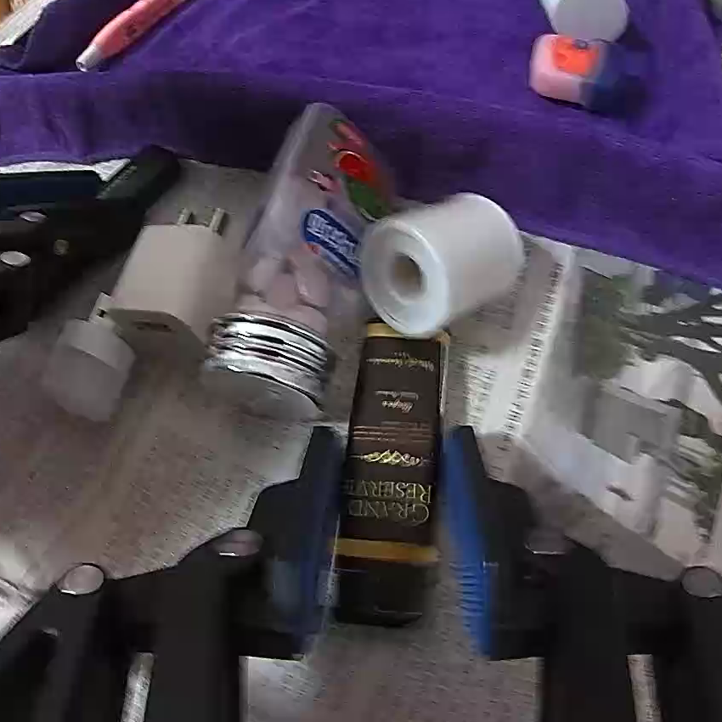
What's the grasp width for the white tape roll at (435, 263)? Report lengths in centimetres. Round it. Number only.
3
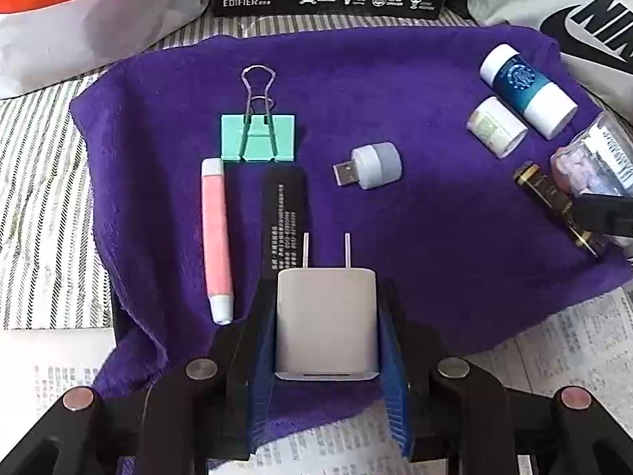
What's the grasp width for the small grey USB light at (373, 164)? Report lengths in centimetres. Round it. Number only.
2
